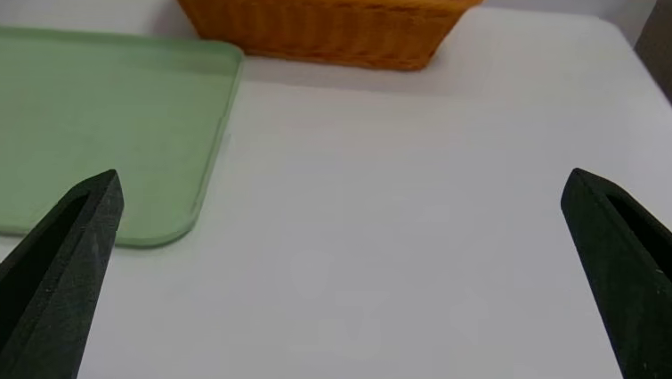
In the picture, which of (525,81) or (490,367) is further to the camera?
(525,81)

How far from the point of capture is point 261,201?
41.1 centimetres

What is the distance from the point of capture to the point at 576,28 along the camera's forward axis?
674 millimetres

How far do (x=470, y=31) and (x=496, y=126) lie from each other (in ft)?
0.589

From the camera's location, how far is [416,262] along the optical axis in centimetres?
38.2

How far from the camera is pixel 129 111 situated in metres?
0.475

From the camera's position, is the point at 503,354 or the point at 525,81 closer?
the point at 503,354

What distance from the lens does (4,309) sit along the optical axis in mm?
80

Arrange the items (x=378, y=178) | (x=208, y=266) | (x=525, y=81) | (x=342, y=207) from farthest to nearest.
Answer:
(x=525, y=81)
(x=378, y=178)
(x=342, y=207)
(x=208, y=266)

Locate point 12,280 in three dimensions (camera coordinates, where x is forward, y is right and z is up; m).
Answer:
(0.082, -0.049, -0.014)

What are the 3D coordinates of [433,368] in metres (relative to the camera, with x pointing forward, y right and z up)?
(0.323, 0.054, -0.100)

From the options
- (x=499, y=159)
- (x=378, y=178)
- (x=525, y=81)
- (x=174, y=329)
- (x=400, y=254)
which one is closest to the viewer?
(x=174, y=329)

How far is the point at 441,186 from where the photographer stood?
1.450 ft

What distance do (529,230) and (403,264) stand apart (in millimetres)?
100

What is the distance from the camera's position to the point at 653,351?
8.9 cm

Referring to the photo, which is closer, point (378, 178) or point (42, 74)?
point (378, 178)

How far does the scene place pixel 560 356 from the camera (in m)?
0.339

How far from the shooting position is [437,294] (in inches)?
14.31

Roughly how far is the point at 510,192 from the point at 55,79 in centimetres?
39.7

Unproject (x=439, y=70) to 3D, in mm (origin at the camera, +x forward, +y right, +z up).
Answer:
(576, 99, 115)

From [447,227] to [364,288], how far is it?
8.4 centimetres

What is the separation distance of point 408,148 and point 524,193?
9.5 cm

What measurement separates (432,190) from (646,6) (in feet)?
1.450
